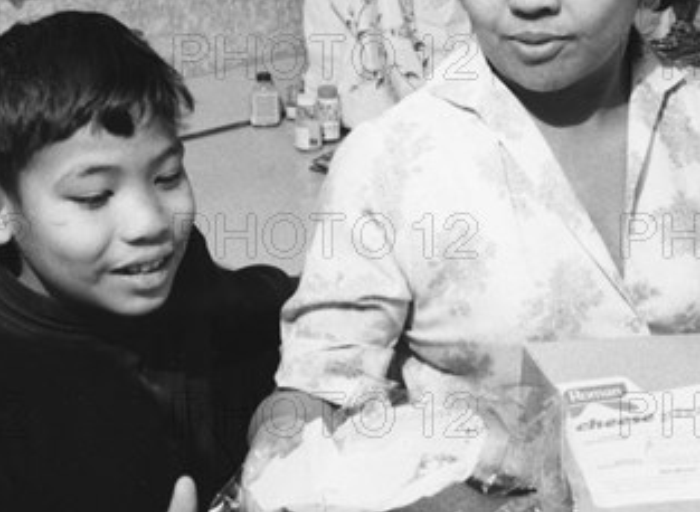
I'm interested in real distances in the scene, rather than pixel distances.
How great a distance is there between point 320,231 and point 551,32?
0.91ft

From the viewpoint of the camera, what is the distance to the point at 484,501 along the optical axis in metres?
0.81

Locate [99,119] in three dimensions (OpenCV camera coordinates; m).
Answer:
(-0.23, -0.12, 0.99)

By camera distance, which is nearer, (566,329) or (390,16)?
(566,329)

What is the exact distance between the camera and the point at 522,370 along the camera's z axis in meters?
0.90

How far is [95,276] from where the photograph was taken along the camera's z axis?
1037 mm

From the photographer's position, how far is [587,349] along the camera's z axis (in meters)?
0.86

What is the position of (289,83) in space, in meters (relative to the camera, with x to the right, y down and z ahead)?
(-0.12, -0.33, 2.09)

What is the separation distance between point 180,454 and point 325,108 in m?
0.87

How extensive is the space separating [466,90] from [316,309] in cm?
25

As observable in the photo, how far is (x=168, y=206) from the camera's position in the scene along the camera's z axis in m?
1.06

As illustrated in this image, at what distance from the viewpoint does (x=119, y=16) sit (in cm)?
194

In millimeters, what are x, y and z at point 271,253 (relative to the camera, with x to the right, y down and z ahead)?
(-104, -4, 1458)

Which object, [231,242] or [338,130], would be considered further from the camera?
[338,130]

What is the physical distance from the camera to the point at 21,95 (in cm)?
100

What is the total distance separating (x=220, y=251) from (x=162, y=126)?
43 centimetres

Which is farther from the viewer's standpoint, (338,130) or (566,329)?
(338,130)

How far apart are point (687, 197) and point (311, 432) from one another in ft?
1.63

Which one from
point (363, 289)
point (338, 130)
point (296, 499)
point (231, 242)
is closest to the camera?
point (296, 499)

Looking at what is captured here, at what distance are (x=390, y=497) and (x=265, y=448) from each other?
14cm

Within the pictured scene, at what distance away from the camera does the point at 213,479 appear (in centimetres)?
115

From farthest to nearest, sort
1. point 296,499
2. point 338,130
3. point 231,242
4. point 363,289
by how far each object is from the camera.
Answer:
point 338,130
point 231,242
point 363,289
point 296,499

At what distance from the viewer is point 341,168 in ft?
3.32
